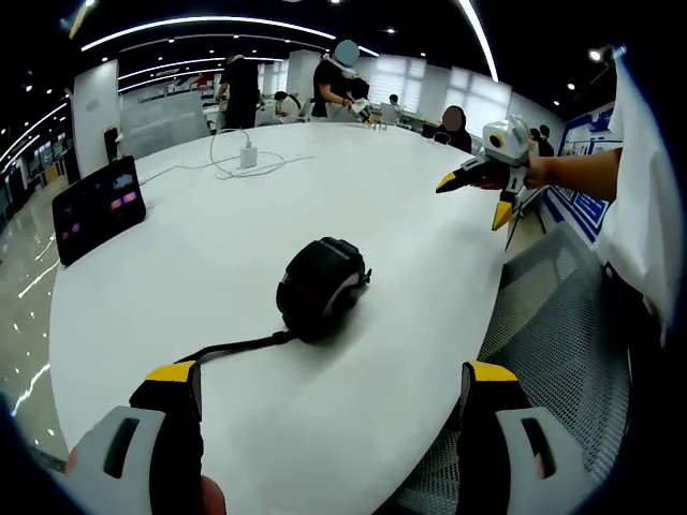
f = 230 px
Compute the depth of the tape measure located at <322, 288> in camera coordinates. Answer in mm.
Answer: 165 mm
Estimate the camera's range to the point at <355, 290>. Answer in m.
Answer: 0.218 m
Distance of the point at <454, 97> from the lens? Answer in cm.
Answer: 355.9 cm
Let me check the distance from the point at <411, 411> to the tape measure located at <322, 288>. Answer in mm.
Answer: 140 mm
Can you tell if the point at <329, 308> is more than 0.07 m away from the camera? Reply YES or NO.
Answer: YES
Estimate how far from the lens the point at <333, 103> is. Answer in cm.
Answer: 134.7 cm
